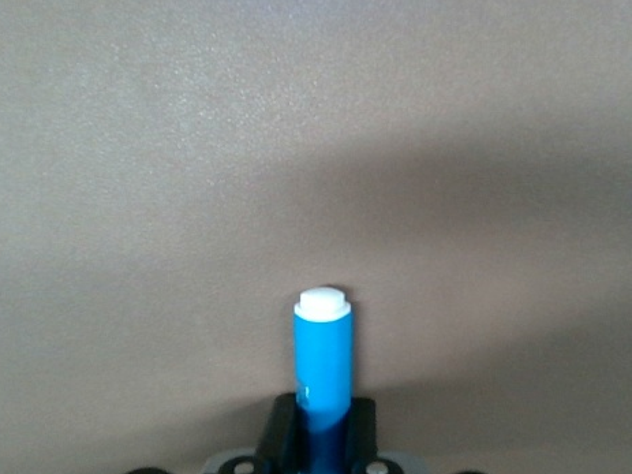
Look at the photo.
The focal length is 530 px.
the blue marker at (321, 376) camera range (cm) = 14.6
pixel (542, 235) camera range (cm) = 14.2
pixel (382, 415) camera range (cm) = 15.7
